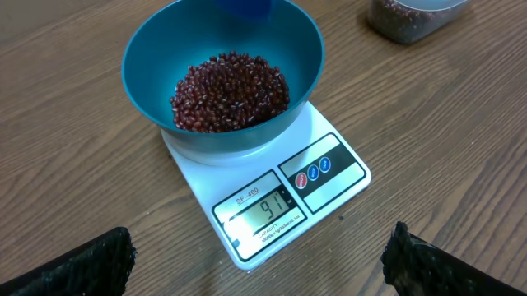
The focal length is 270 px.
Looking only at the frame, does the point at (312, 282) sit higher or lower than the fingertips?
Lower.
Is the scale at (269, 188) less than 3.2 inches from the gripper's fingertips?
no
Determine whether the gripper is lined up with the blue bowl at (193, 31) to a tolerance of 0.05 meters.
no
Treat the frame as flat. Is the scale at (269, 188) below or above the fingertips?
Above.
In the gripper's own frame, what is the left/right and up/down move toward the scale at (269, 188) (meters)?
0.005 meters to the right, 0.070 meters down.
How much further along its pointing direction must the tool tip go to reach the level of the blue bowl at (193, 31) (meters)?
Roughly 0.230 meters.
